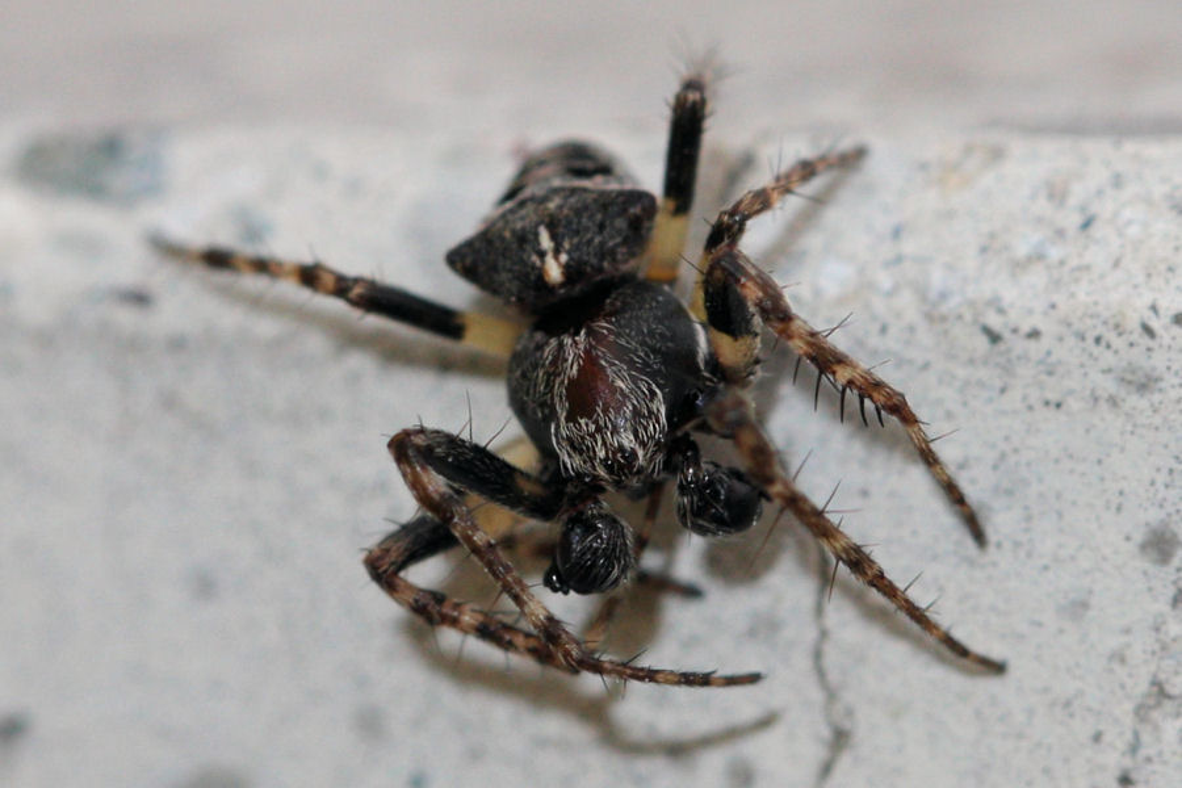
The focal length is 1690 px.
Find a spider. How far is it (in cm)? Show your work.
Location: (612, 392)
Edge pixels: (153, 240), (1000, 667)
Span in pixels = √((1000 - 153)² + (667 - 240)²) = 949 px
True span ≈ 1.2 cm
Distance = focal length · true span / span in pixels = 1690 · 1.2 / 949 = 2.1 cm
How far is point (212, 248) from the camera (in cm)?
2.6
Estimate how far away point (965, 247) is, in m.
0.02
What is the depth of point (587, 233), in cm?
2.3
